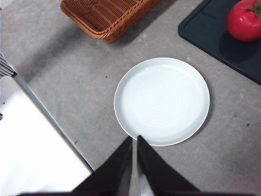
Measure the width of the white plate located at column 162, row 101 from the image.
A: 51.4 centimetres B: 30.9 centimetres C: 18.6 centimetres
C

How far away from the viewer does the white plate located at column 162, row 101 sit?
A: 22.6 centimetres B: 37.3 centimetres
B

